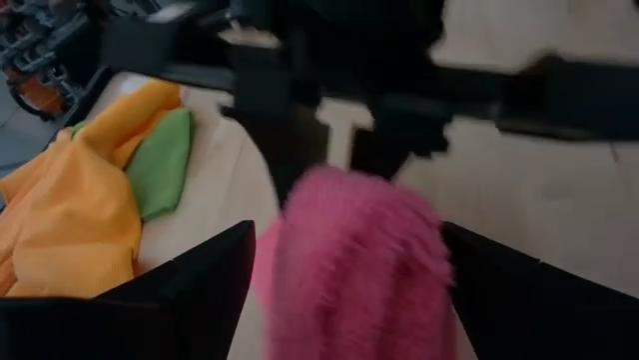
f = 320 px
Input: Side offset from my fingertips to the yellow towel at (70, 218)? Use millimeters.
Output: 254 mm left
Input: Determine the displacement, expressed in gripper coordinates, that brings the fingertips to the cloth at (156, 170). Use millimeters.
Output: 187 mm left / 49 mm down / 229 mm forward
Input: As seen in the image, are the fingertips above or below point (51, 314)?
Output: above
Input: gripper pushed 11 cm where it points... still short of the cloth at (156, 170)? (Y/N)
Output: Y
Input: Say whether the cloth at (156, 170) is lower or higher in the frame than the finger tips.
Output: higher
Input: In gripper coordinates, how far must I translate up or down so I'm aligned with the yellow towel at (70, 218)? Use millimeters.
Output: 82 mm down
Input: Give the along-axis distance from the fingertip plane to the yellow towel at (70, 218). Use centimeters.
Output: 18.1 cm
